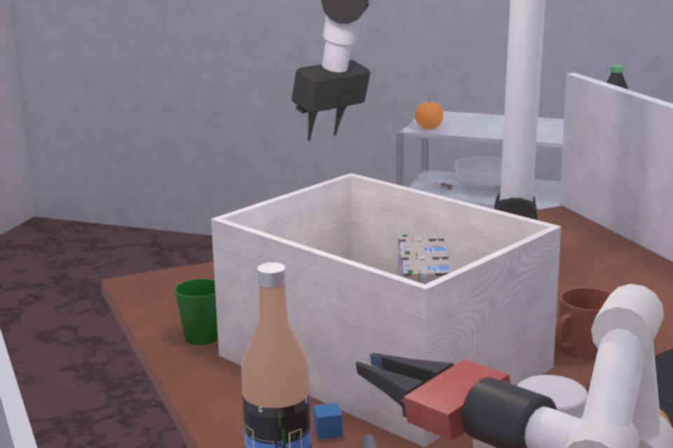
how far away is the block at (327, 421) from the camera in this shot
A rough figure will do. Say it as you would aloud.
five feet
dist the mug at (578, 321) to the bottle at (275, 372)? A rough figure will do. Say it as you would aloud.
two feet
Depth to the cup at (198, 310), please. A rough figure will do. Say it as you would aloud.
six feet
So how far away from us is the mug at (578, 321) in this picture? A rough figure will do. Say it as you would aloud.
five feet
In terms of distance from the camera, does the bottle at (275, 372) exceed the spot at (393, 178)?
no
